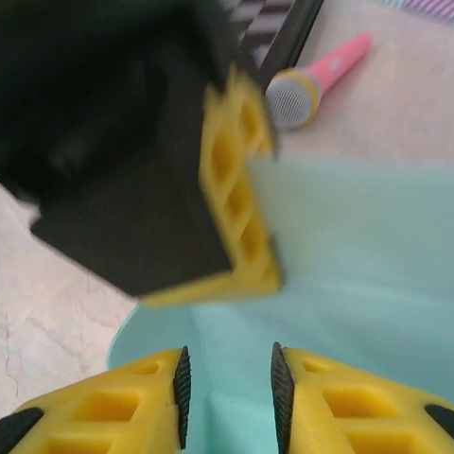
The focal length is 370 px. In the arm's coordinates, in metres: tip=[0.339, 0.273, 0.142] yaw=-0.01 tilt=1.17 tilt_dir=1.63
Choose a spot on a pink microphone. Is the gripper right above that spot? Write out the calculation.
Pink microphone: at (296, 90)
Spot straight below the gripper: below the picture
Error right in the picture ≈ 0.048 m
Error up in the picture ≈ 0.279 m
Picture right, in the arm's axes = (cos(yaw), sin(yaw)) = (cos(-0.01), sin(-0.01)) = (1.000, -0.010)
Picture up, in the arm's axes = (-sin(yaw), cos(yaw)) = (0.010, 1.000)
Move = error right × picture right + error up × picture up = 0.048 × (1.000, -0.010) + 0.279 × (0.010, 1.000) = (0.051, 0.279) m
Target = tip + move = (0.339, 0.273) + (0.051, 0.279) = (0.390, 0.552) m
Length of the move = √(0.051² + 0.279²) = 0.284 m
Lined up (within 0.02 m)? 0.284 ≥ 0.02, so no
